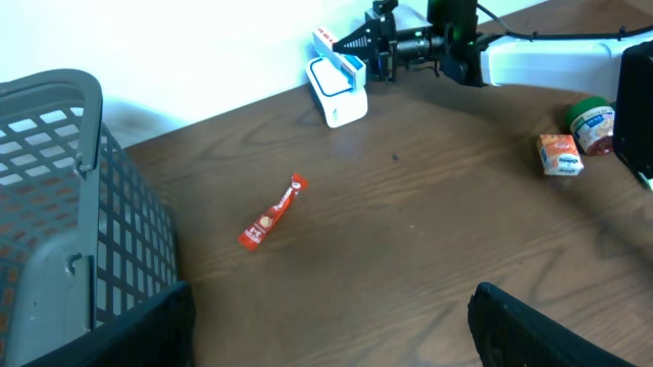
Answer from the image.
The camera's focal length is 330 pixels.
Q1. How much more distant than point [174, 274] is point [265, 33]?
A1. 13.5 centimeters

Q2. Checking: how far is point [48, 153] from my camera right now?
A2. 43.1 centimeters

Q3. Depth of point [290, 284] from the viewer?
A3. 50.3 centimeters

